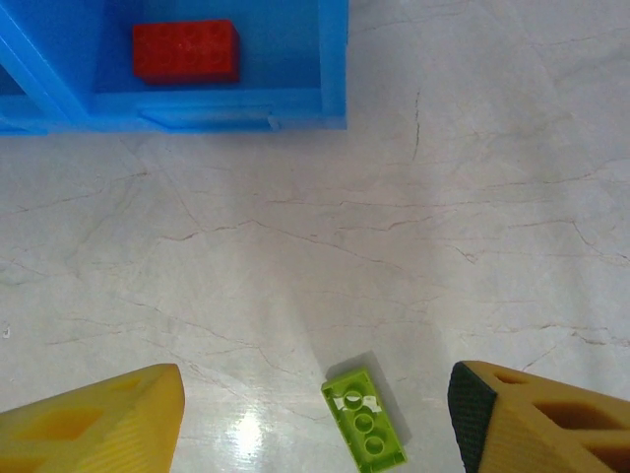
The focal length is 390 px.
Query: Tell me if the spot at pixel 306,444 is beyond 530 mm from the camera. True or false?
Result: false
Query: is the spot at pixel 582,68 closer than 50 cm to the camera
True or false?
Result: true
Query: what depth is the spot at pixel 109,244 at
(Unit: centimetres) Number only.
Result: 27.2
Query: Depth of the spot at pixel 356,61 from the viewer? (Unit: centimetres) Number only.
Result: 24.8
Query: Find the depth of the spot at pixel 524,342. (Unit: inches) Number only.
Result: 9.6
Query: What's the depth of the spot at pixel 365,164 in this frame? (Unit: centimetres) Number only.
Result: 25.0
